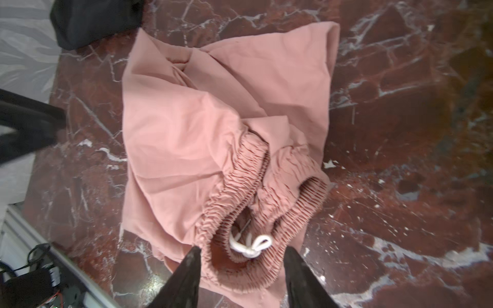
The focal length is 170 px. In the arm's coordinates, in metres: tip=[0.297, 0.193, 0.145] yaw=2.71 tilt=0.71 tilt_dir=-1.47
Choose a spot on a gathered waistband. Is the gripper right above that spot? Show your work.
Gathered waistband: pixel (234, 191)
Spot straight below the gripper: (273, 219)
Gap right in the picture ≈ -0.040 m
Gap up in the picture ≈ 0.025 m
Picture right, in the arm's axes = (cos(yaw), sin(yaw)) = (cos(2.71), sin(2.71)) = (-0.908, 0.418)
Picture up, in the arm's axes = (-sin(yaw), cos(yaw)) = (-0.418, -0.908)
Move = gap right × picture right + gap up × picture up = -0.040 × (-0.908, 0.418) + 0.025 × (-0.418, -0.908) = (0.026, -0.039) m
New position = tip + move = (0.297, 0.193) + (0.026, -0.039) = (0.323, 0.154) m
Length of the move = √(0.026² + (-0.039)²) = 0.047 m
Lined up (within 0.02 m)? 0.047 ≥ 0.02, so no
